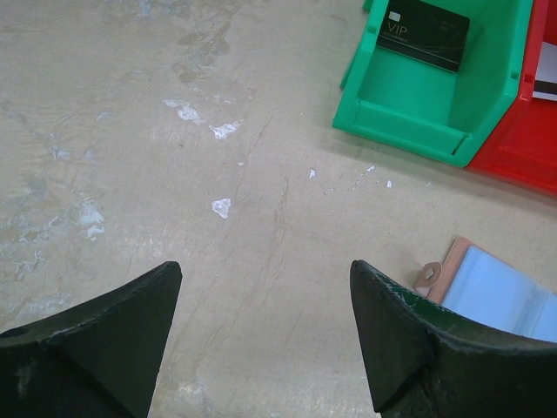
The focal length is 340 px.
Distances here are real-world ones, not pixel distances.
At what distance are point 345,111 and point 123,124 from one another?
193 mm

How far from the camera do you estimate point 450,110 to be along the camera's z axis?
0.325m

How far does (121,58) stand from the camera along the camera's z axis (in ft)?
1.005

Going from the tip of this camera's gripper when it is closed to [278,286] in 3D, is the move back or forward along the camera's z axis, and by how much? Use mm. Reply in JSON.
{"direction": "forward", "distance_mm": 136}

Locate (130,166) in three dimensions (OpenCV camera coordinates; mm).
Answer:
(-131, -39, 290)

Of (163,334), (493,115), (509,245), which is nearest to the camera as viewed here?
(163,334)

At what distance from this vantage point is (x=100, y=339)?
81 millimetres

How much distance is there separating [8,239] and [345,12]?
36.7 cm

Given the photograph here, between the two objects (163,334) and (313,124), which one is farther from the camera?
(313,124)

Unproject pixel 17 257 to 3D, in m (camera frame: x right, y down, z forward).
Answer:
(-0.214, 0.037, 0.270)

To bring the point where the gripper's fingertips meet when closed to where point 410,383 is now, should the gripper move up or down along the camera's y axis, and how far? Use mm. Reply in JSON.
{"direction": "down", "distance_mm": 17}

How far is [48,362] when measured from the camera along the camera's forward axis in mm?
63

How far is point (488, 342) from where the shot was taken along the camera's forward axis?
0.061 m

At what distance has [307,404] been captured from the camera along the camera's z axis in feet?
0.888

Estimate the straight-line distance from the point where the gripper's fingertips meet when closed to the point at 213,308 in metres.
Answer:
0.148

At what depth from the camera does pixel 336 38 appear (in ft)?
1.079

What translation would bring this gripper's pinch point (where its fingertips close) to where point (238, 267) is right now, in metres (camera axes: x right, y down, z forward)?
(-0.029, 0.022, 0.136)

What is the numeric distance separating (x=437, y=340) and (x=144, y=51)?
0.337 m

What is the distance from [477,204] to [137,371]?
12.32 inches

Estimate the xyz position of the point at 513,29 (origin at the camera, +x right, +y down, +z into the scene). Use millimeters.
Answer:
(178, -141, 258)

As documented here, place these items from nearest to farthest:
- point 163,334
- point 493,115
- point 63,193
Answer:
point 163,334
point 493,115
point 63,193

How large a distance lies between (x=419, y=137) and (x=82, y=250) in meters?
0.293

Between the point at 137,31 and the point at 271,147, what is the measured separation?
0.167 m

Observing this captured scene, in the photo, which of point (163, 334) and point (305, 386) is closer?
point (163, 334)

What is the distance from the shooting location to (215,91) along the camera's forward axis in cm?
30.8

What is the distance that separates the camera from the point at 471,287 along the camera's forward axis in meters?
0.288

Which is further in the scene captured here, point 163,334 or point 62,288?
point 62,288
